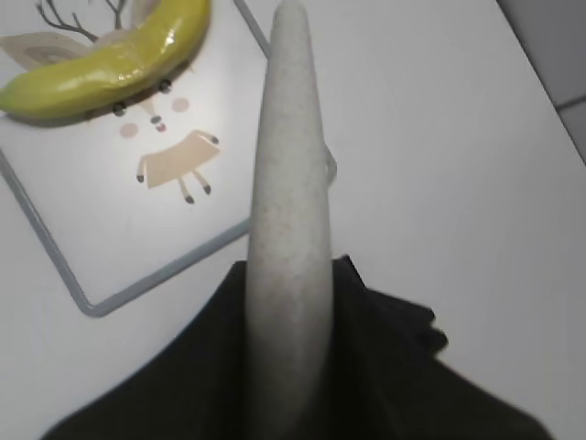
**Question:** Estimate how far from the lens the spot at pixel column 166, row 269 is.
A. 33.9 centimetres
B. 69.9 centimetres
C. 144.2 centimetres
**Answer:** A

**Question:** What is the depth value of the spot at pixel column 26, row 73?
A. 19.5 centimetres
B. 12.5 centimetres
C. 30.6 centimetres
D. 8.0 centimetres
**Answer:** C

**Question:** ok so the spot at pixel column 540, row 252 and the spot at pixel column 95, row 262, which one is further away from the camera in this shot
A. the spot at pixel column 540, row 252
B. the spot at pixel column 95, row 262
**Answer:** A

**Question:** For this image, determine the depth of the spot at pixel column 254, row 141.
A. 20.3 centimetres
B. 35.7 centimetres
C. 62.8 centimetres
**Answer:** B

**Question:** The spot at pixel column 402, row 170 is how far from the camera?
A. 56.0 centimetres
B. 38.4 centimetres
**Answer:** B

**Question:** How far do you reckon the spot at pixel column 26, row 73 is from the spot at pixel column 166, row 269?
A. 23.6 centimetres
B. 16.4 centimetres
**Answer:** B

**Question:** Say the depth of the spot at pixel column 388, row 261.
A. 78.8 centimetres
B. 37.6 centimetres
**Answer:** B

